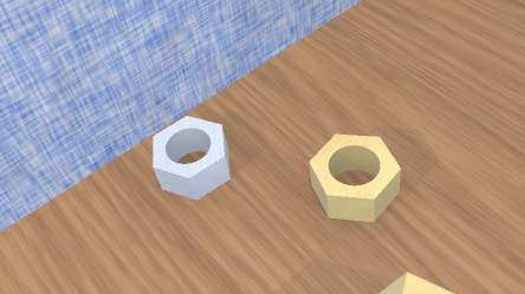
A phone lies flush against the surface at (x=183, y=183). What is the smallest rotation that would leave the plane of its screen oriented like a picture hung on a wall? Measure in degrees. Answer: About 1 deg
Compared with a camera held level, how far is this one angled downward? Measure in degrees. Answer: About 50 deg
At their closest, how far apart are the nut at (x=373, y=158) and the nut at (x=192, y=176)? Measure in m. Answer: About 0.037 m
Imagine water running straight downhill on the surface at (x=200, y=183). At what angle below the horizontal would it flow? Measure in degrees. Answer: About 90 deg
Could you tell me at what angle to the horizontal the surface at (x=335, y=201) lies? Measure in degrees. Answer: About 88 deg
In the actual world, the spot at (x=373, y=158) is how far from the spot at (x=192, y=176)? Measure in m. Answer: About 0.077 m
